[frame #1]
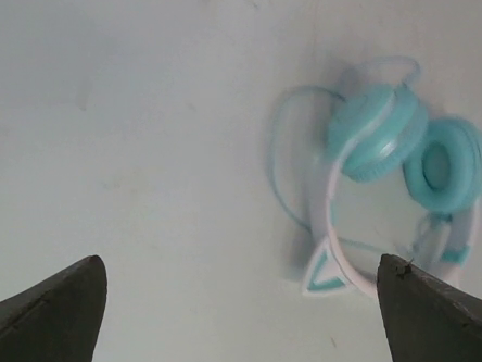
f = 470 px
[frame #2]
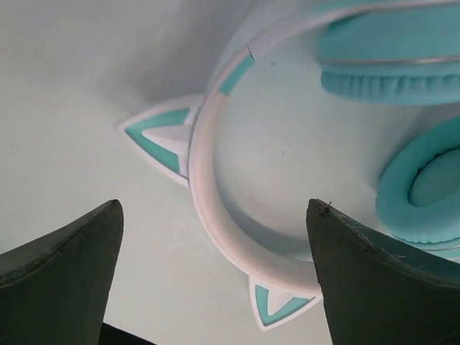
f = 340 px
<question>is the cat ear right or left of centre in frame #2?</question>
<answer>left</answer>
